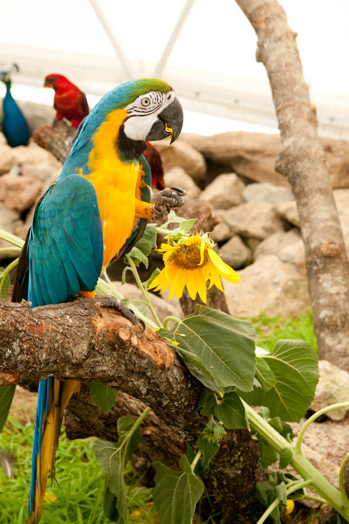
The camera sees the gray rock located at x=268, y=290 at a depth of 7.7 ft.
From where the picture was taken, the small stone located at x=255, y=220 is about 9.5 ft away.
Pixel x=192, y=79 lies at roughly 8.9 ft from the camera.
Along the camera's viewing axis, pixel x=240, y=301 is 7.6 ft out.
